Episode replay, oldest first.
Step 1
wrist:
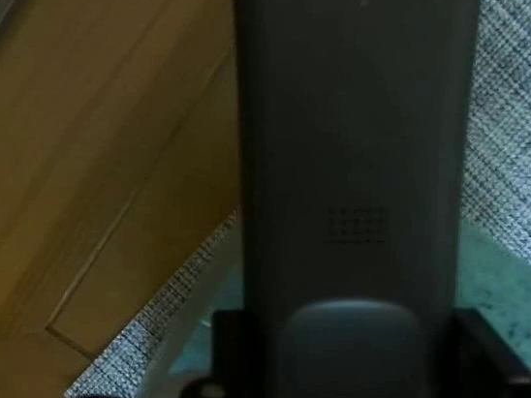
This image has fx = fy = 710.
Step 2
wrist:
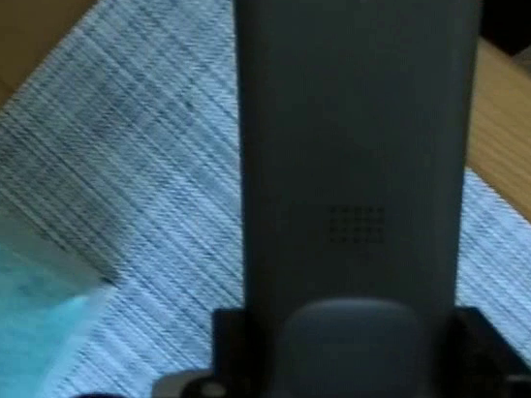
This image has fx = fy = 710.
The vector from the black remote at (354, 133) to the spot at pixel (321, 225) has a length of 0.020 meters.
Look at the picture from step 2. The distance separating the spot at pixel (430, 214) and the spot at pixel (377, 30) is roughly 0.038 meters.
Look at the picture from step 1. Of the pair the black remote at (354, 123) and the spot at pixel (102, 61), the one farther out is the spot at pixel (102, 61).
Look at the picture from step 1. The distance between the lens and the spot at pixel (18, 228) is 0.303 meters.
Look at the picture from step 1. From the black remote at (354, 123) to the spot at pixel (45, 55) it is 0.196 meters.
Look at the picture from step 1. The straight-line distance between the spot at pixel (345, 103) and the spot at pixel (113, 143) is 0.177 meters.
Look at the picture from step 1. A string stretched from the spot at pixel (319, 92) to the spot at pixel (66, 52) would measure 0.188 meters.
